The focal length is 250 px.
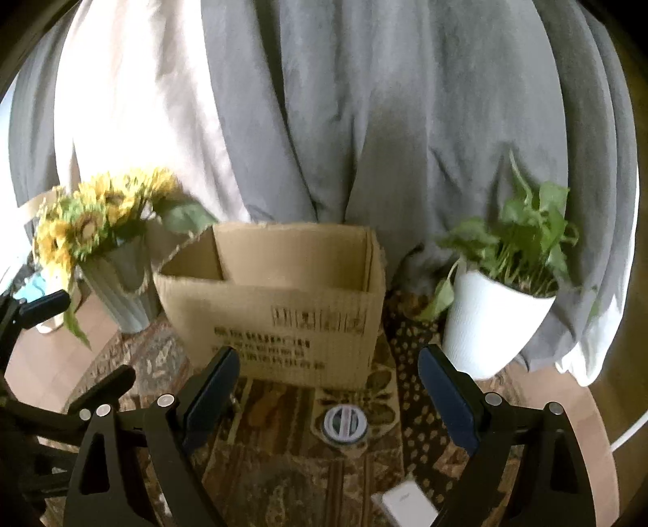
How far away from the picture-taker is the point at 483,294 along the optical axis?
0.730 ft

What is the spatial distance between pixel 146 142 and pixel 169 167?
0.087m

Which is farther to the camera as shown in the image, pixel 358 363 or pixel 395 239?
pixel 395 239

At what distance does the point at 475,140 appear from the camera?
253 mm

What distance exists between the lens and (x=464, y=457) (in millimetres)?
192

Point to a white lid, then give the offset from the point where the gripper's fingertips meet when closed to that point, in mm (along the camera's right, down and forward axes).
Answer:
[345,423], offset (16, 112, 98)

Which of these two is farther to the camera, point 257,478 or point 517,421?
point 257,478

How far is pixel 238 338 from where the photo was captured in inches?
9.46

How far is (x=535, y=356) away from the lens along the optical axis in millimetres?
271

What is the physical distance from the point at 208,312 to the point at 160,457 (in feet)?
0.648

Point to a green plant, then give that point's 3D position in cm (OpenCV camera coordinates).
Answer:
(497, 308), at (17.4, 3.0, 21.4)

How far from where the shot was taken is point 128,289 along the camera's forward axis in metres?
0.289

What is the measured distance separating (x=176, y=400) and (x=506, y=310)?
272 millimetres

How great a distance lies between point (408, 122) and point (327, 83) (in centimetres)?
11.9

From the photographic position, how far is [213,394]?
3.11 inches

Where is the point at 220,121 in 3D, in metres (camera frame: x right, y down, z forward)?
(-0.190, -0.276, 0.346)

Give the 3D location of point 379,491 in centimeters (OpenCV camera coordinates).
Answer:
(5.0, 20.5, 17.3)

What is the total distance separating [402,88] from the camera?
0.690 feet

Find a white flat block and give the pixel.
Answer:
(405,505)

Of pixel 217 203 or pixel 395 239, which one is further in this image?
pixel 217 203
